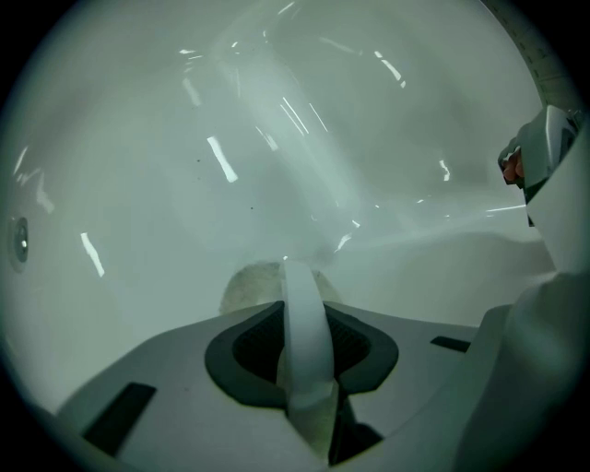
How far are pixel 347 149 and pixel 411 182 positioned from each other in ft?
0.415

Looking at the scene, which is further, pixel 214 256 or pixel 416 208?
pixel 416 208

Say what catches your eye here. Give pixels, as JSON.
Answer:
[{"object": "pale round wiping cloth", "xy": [249, 280]}]

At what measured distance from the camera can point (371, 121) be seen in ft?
0.554

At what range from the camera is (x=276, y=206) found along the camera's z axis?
18.8 centimetres

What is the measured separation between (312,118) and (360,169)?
117 millimetres

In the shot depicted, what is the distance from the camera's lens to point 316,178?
20.6cm

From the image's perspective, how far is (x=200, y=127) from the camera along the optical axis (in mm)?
133

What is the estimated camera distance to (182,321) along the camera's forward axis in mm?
129

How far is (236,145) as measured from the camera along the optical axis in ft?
0.520

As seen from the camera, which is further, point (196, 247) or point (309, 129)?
point (309, 129)

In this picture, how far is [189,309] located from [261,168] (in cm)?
20.5

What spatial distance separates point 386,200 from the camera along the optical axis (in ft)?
0.714

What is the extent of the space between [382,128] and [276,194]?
20.0 centimetres

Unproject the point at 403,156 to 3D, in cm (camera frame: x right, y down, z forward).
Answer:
(17.6, -13.1, 17.8)

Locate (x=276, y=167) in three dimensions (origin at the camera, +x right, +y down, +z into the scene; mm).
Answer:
(-28, -97, 184)

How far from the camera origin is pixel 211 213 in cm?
14.9
